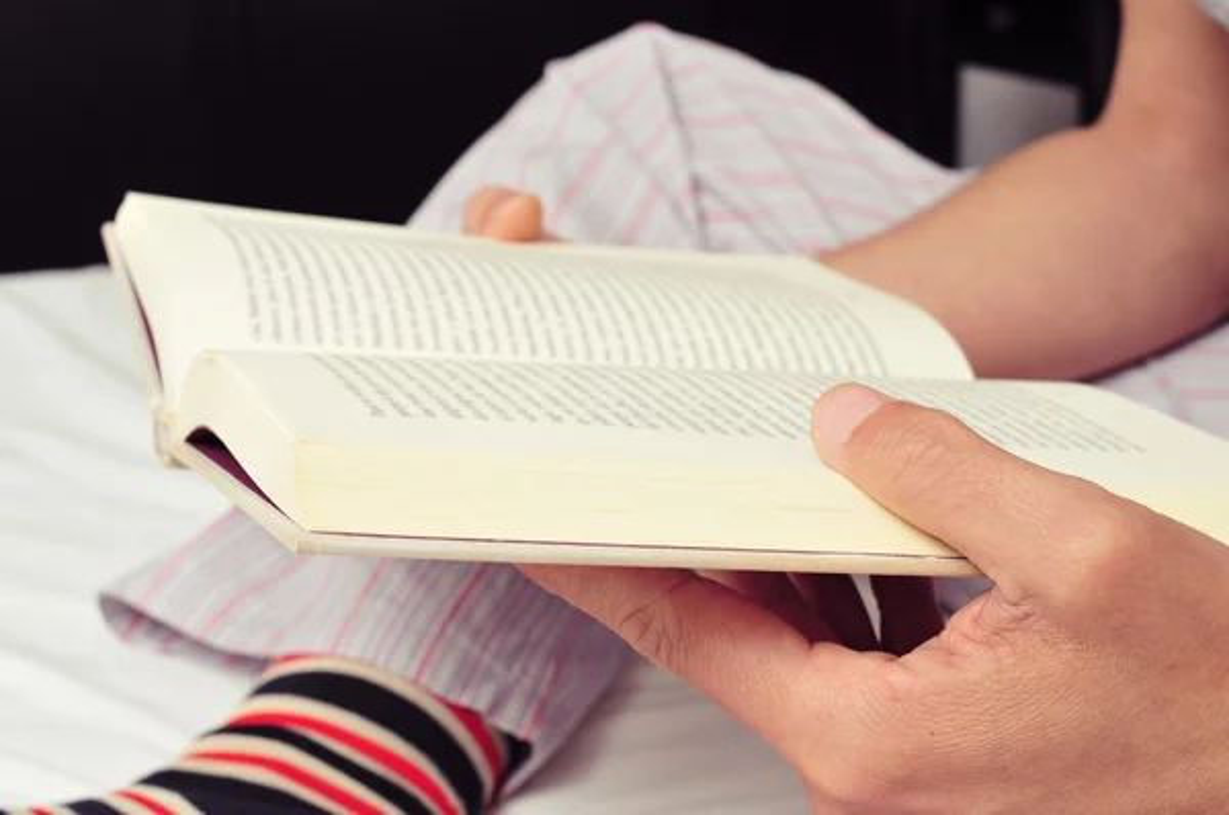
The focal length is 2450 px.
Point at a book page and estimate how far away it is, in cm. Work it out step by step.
Location: (511, 302)
Edges: (130, 259), (959, 351)
Apparent size = √((959 - 130)² + (351 - 259)²) = 834 px
True size ≈ 20.5 cm
Distance from the camera = focal length × true size / apparent size = 2450 × 20.5 / 834 = 60.2 cm
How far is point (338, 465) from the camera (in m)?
0.466
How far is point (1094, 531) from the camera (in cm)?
47.9
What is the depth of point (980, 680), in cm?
49.2
